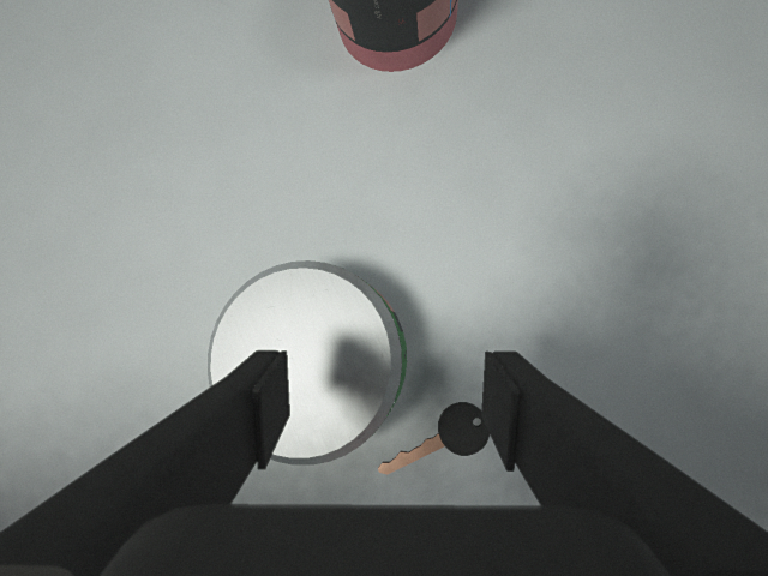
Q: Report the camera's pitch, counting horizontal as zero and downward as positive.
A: 80°
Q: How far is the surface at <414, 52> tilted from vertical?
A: 0°
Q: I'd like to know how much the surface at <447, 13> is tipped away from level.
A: 89°
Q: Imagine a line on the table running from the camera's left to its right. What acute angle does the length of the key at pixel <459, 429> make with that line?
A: 36°
